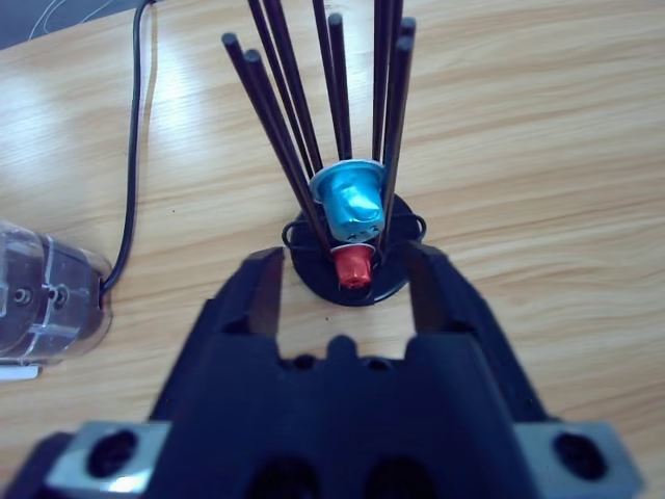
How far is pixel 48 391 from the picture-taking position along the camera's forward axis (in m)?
0.253

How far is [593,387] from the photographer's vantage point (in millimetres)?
225

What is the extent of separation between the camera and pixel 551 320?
0.240m

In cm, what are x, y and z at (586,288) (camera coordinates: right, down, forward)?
(19.6, 1.9, 24.4)

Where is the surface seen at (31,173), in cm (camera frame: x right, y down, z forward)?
(-32.6, -9.6, 31.5)

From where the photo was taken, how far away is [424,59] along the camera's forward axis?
12.38 inches

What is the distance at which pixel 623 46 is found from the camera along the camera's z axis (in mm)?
302

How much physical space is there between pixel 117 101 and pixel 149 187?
0.399 ft

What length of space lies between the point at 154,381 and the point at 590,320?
350 millimetres

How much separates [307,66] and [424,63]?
121 mm

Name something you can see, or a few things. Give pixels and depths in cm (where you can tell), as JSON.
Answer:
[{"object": "capsule rack", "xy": [391, 272], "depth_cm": 25.0}, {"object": "blue capsule", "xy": [352, 201]}]

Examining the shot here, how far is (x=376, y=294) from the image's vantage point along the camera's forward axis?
24.7 cm

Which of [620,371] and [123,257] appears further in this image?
[123,257]

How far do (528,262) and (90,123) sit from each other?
0.454m

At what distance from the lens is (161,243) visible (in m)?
0.282

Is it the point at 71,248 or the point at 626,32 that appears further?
the point at 626,32

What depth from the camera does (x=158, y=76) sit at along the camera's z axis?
0.336 meters
